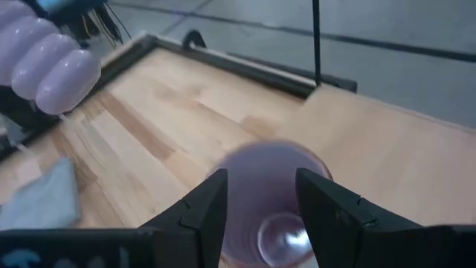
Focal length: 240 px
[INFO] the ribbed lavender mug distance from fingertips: 0.14 m.
